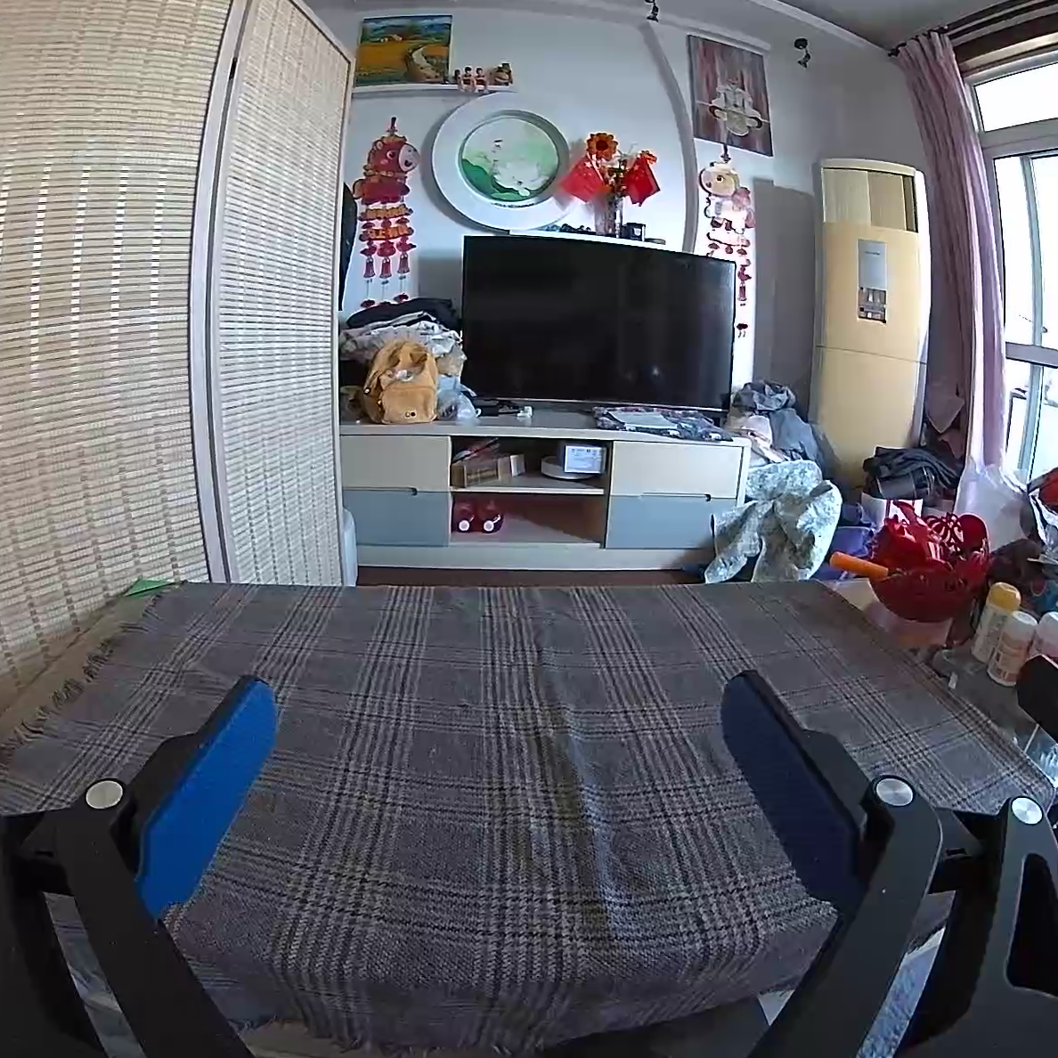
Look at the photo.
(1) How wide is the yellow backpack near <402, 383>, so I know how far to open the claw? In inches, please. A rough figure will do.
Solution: 9 inches
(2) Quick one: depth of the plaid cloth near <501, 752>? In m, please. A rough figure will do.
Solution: 0.42 meters
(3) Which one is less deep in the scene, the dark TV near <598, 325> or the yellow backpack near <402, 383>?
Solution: the yellow backpack
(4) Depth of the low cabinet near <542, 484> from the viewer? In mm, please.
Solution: 1776 millimeters
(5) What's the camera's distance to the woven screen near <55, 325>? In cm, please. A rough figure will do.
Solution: 49 centimeters
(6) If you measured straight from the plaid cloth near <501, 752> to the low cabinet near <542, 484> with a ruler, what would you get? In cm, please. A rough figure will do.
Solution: 140 centimeters
